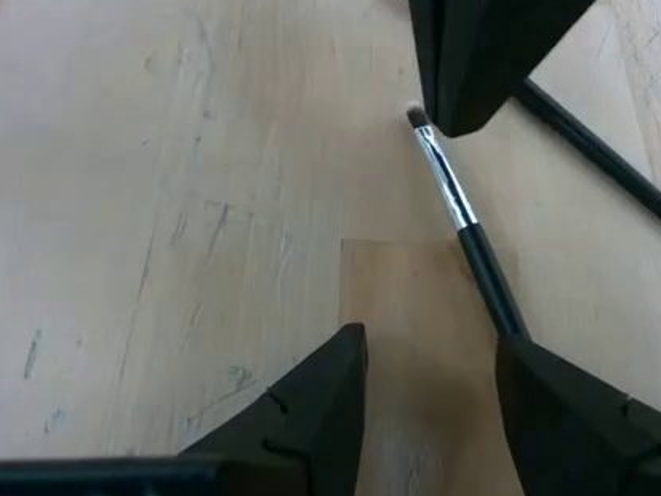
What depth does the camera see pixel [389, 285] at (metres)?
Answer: Roughly 0.118 metres.
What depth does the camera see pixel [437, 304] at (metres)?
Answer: Roughly 0.117 metres.
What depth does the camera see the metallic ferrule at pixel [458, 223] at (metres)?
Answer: Roughly 0.124 metres.
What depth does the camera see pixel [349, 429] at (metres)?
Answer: Roughly 0.087 metres.
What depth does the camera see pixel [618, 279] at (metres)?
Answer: Roughly 0.124 metres.
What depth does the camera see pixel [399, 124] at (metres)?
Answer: Roughly 0.137 metres.
